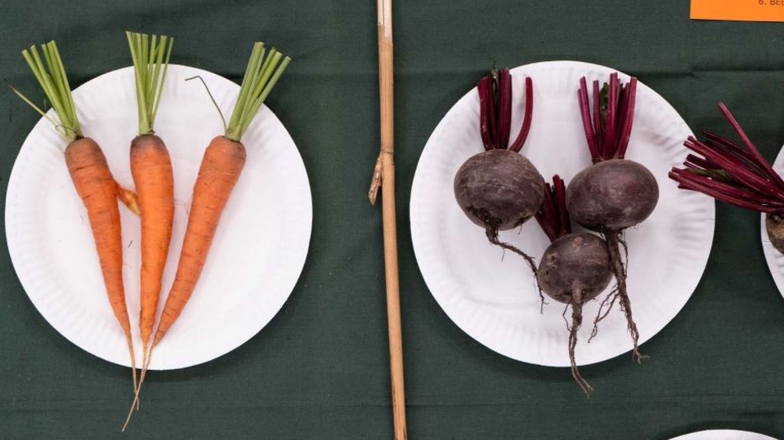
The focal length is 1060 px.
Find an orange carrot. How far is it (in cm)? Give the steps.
Location: (87, 177)
Edges: (43, 47), (136, 371)
Apparent size = sqrt((136 - 43)^2 + (371 - 47)^2) = 337 px
Real size: about 25.6 cm
Depth = focal length * real size / apparent size = 1060 * 25.6 / 337 = 80.5 cm
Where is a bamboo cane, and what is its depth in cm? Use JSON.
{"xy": [393, 296], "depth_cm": 81.6}
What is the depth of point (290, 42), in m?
0.839
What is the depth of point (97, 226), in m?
0.802
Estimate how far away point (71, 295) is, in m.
0.818
